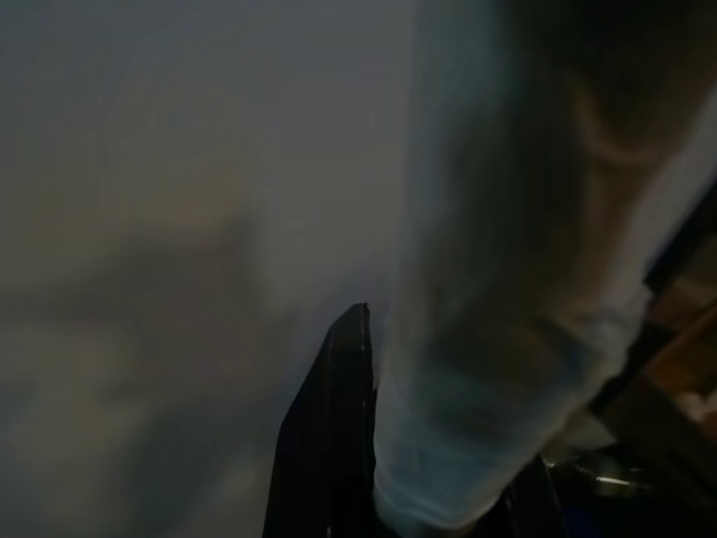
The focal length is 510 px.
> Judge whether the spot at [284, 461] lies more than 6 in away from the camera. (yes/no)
no
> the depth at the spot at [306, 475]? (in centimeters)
6.6 cm
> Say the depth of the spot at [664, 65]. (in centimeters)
3.8 cm
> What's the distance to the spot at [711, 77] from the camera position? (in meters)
0.039 m
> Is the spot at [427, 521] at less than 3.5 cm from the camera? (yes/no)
no
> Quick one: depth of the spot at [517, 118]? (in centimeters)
4.3 cm
